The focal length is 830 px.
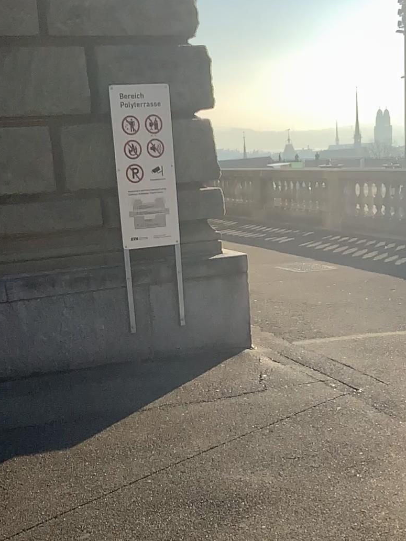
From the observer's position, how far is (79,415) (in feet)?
16.0

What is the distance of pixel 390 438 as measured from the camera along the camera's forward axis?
4308 mm

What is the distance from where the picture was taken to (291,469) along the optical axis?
3.97 metres

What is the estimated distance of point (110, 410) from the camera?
4959 mm

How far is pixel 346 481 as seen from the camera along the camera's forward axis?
3.80 m

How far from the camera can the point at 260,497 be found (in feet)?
12.0
